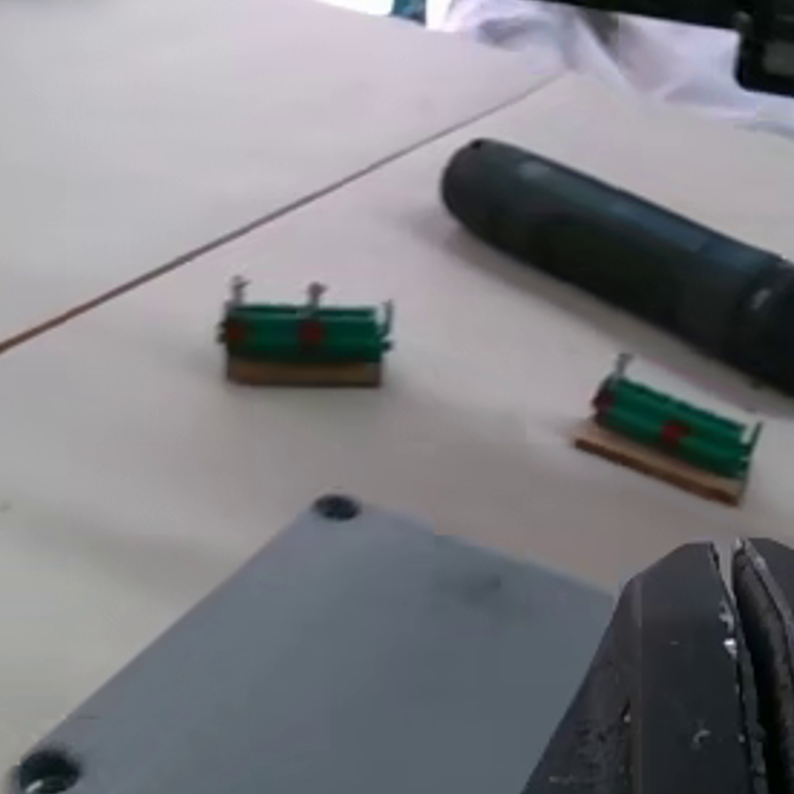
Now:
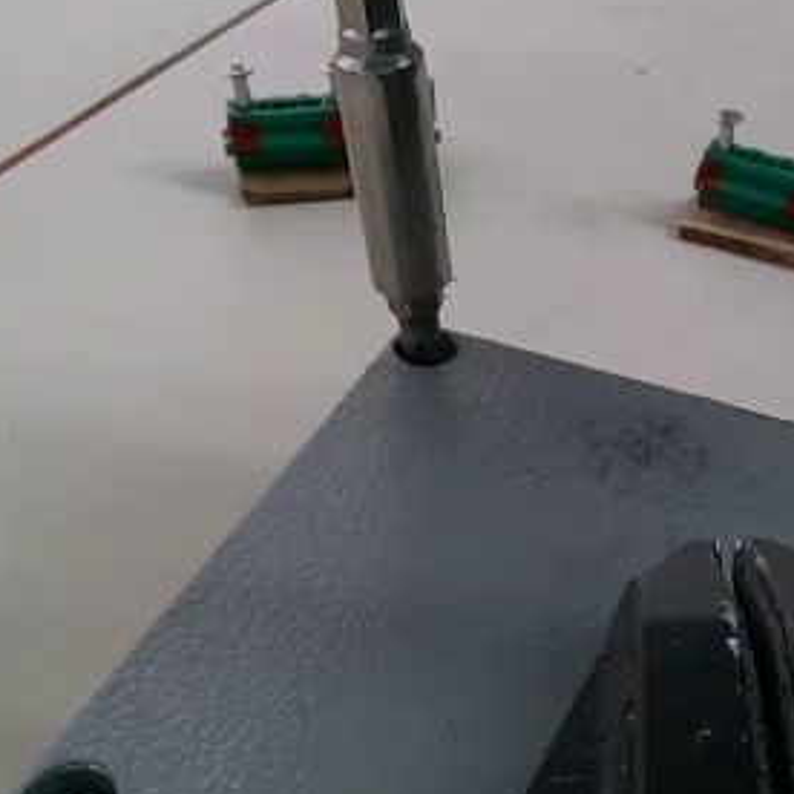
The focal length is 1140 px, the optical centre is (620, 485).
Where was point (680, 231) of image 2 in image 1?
[575, 442]
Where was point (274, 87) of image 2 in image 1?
[263, 297]
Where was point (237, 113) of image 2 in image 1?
[231, 312]
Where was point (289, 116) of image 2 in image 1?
[271, 320]
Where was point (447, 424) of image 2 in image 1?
[345, 566]
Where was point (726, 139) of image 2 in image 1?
[619, 374]
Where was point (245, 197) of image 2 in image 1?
[229, 378]
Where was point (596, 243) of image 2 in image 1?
[505, 445]
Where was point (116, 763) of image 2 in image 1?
[90, 755]
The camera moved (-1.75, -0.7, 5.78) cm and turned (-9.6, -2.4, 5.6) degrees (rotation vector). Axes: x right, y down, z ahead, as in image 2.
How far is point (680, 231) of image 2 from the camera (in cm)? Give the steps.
Same point in image 1: (575, 442)
Lens distortion: small
Corrected for the turn = (575, 442) rotated by (9.6, 2.4, -5.6) degrees = (609, 250)
Parallax in x = 609 − 680 = -71 px
Pixels from centre = 609 − 620 = -11 px
Depth = (focal length × move right − pixels from centre × move ahead) ÷ parallax = (1140 × (-1.75) − (-11) × 5.78) ÷ (-71) = (-1995 − (-63.58)) ÷ (-71) = -1931.42 ÷ (-71) = 27.2 cm
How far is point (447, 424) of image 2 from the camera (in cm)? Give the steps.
Same point in image 1: (345, 566)
Lens distortion: small
Corrected for the turn = (345, 566) rotated by (9.6, 2.4, -5.6) degrees = (395, 399)
Parallax in x = 395 − 447 = -52 px
Pixels from centre = 395 − 620 = -225 px
Depth = (focal length × move right − pixels from centre × move ahead) ÷ parallax = (1140 × (-1.75) − (-225) × 5.78) ÷ (-52) = (-1995 − (-1300.5)) ÷ (-52) = -694.5 ÷ (-52) = 13.4 cm
